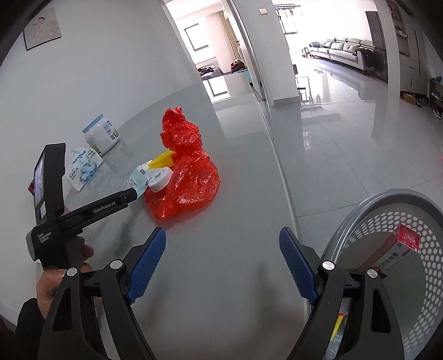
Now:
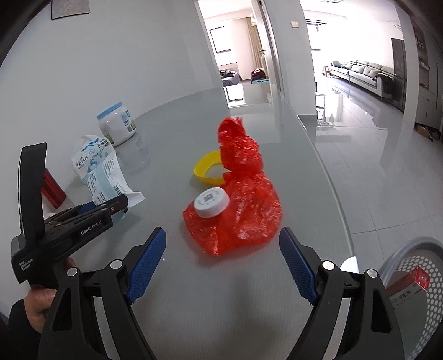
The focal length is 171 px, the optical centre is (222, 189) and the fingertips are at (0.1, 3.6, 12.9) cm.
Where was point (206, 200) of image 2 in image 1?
[155, 178]
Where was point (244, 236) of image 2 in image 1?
[182, 201]
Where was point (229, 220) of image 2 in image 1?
[171, 190]
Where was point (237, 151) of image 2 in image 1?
[174, 134]
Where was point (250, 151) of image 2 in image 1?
[188, 133]
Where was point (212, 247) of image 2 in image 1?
[161, 213]
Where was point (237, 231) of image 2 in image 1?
[176, 197]
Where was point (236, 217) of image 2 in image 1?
[175, 186]
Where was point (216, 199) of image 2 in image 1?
[162, 175]
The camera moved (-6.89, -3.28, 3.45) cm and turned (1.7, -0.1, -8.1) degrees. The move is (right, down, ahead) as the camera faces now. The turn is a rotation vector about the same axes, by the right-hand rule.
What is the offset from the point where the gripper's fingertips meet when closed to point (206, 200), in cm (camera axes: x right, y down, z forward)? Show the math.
Match in image 1: (155, 178)
Lens distortion: too large to triangulate
Estimated depth: about 18.4 cm
Right of the camera = (x - centre x) * depth / focal length = (206 - 222) * 18.4 / 171 = -1.7 cm
Down from the camera = (y - centre y) * depth / focal length = (200 - 189) * 18.4 / 171 = 1.2 cm
From the fingertips = (right, down, depth) - fingertips = (-1.7, 1.2, 18.4) - (0.1, 3.6, 12.9) = (-1.8, -2.4, 5.5) cm
Between the fingers? no
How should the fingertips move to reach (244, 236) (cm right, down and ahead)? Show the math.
Match in image 1: (182, 201)
Lens distortion: small
Corrected for the turn = (182, 201) rotated by (-1.7, 0.1, 8.1) degrees = (181, 200)
Disparity in x = 181 - 244 = -63 px
Pixels from centre = 181 - 222 = -41 px
Depth = (focal length * move right - pixels from centre * move ahead) / disparity = (171 * (-6.89) - (-41) * 3.45) / (-63) = (-1178.19 - (-141.45)) / (-63) = -1036.74 / (-63) = 16.5 cm
Right of the camera: about 2.2 cm
Down from the camera: about 4.7 cm
From the fingertips = (right, down, depth) - fingertips = (2.2, 4.7, 16.5) - (0.1, 3.6, 12.9) = (2.1, 1.1, 3.6) cm
Between the fingers? no
